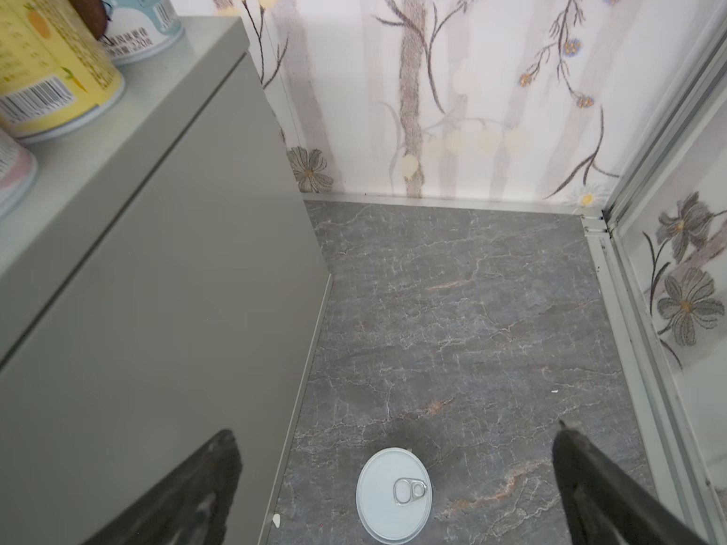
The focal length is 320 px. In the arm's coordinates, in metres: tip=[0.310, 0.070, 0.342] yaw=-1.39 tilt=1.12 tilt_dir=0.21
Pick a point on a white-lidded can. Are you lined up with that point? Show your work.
White-lidded can: at (394, 493)
Where the gripper would land, going straight down: (412, 503)
Offset right in the picture ≈ -0.018 m
Offset up in the picture ≈ 0.008 m
Picture right, in the arm's axes = (cos(yaw), sin(yaw)) = (cos(-1.39), sin(-1.39)) = (0.180, -0.984)
Picture up, in the arm's axes = (-sin(yaw), cos(yaw)) = (0.984, 0.180)
Move = offset right × picture right + offset up × picture up = -0.018 × (0.180, -0.984) + 0.008 × (0.984, 0.180) = (0.005, 0.019) m
New position = tip + move = (0.310, 0.070) + (0.005, 0.019) = (0.315, 0.089) m
Distance to move = √(0.005² + 0.019²) = 0.01965 m
Lined up (within 0.02 m)? 0.01965 < 0.02, so yes
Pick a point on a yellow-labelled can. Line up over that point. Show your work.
Yellow-labelled can: at (18, 52)
Where the gripper would land, going straight down: (412, 503)
Offset right in the picture ≈ -0.162 m
Offset up in the picture ≈ 0.140 m
Picture right, in the arm's axes = (cos(yaw), sin(yaw)) = (cos(-1.39), sin(-1.39)) = (0.180, -0.984)
Picture up, in the arm's axes = (-sin(yaw), cos(yaw)) = (0.984, 0.180)
Move = offset right × picture right + offset up × picture up = -0.162 × (0.180, -0.984) + 0.140 × (0.984, 0.180) = (0.109, 0.185) m
New position = tip + move = (0.310, 0.070) + (0.109, 0.185) = (0.419, 0.255) m
Distance to move = √(0.109² + 0.185²) = 0.215 m
Lined up already (within 0.02 m)? 0.215 ≥ 0.02, so no
